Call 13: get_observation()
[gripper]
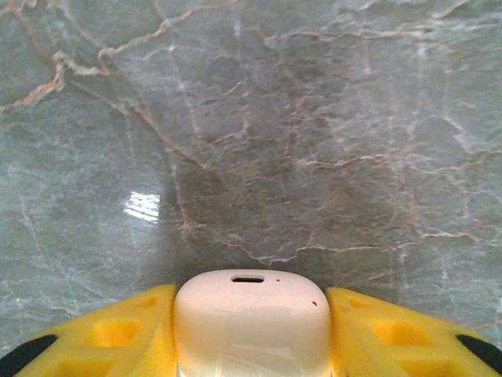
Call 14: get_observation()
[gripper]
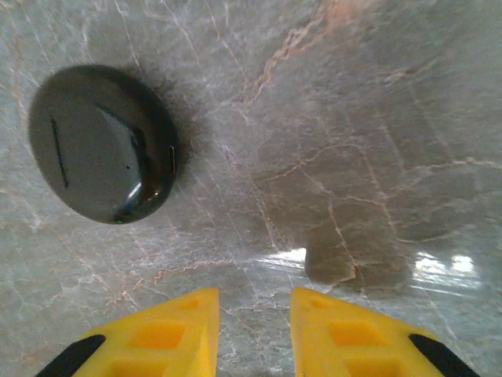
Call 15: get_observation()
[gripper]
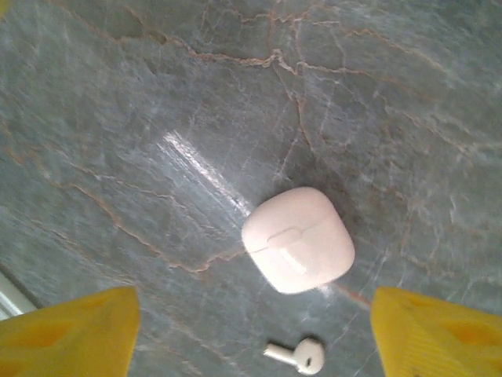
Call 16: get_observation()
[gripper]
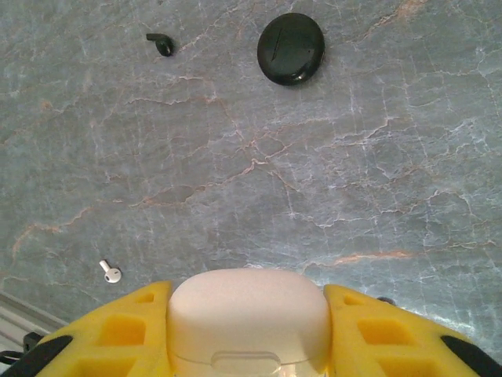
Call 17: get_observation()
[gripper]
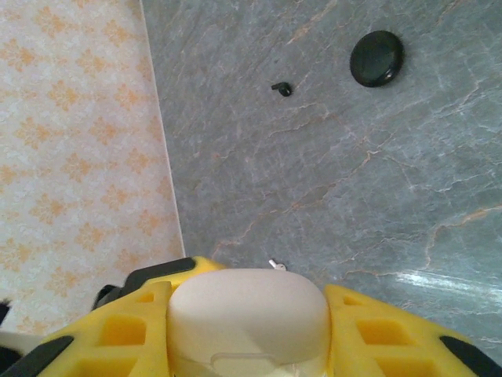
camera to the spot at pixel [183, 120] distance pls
57.6 centimeters
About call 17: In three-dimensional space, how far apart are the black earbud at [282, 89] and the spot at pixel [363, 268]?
23.0 centimeters
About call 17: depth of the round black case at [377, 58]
27.5 centimeters
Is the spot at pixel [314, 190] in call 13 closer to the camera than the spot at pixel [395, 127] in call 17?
Yep
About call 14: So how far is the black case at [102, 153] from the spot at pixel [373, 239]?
8.1 centimeters
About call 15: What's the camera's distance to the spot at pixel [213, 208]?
16.3 centimeters
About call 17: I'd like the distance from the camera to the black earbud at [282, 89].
37.5 centimeters
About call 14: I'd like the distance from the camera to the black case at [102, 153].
8.6 centimeters
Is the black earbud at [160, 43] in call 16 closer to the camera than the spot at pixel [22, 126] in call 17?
Yep
